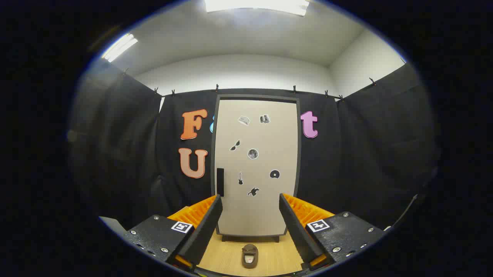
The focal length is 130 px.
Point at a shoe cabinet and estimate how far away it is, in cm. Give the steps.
Pixel: (256, 165)
Endpoints: (214, 166), (299, 169)
Span in the image = sqrt((299 - 214)^2 + (169 - 166)^2) = 85 px
True span ≈ 36.3 cm
Distance from the camera = focal length * true span / span in the image = 130 * 36.3 / 85 = 55.5 cm
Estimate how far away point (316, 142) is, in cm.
106.4
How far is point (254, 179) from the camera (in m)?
0.51
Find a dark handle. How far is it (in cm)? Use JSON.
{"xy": [220, 181], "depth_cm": 48.3}
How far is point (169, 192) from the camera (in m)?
1.06
